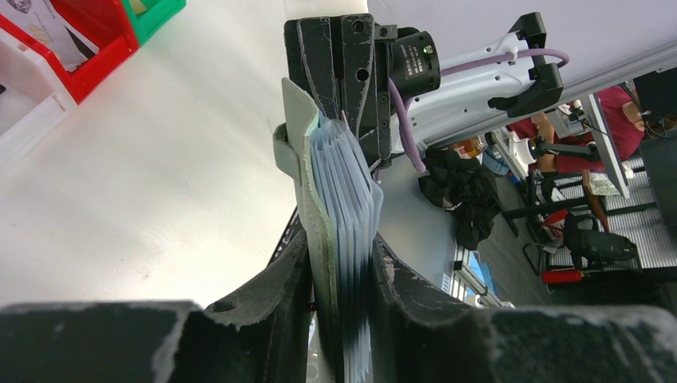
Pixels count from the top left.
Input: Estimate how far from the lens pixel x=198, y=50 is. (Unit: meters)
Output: about 0.557 meters
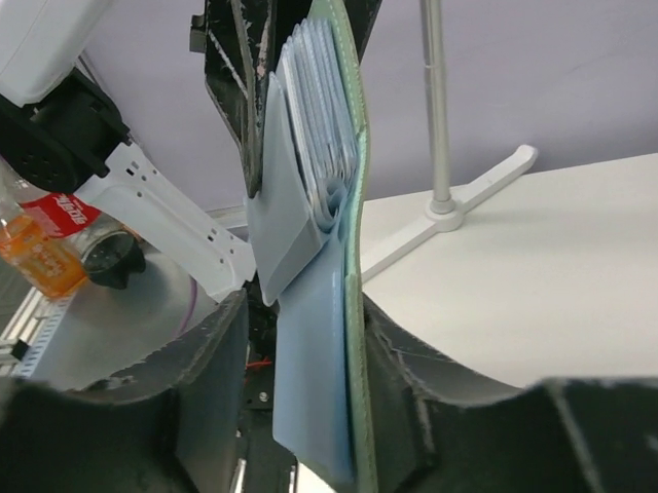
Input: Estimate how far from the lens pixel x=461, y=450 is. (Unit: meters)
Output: about 0.052 meters
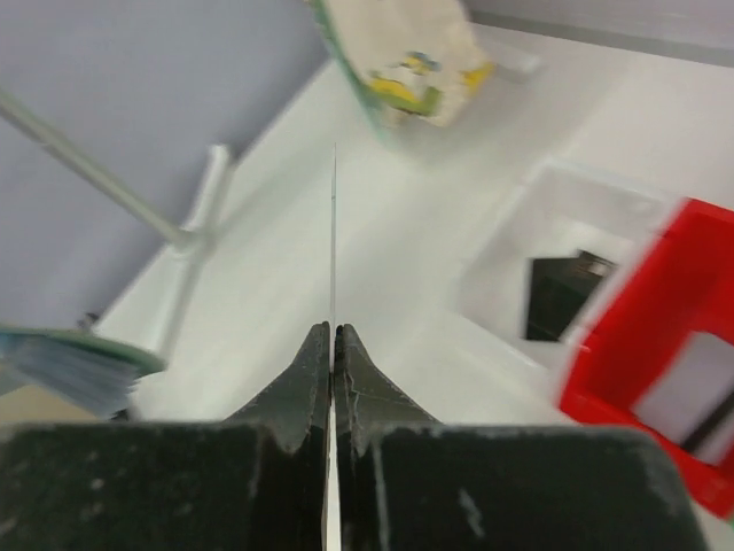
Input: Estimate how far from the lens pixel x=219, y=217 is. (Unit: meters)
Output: about 0.744 meters
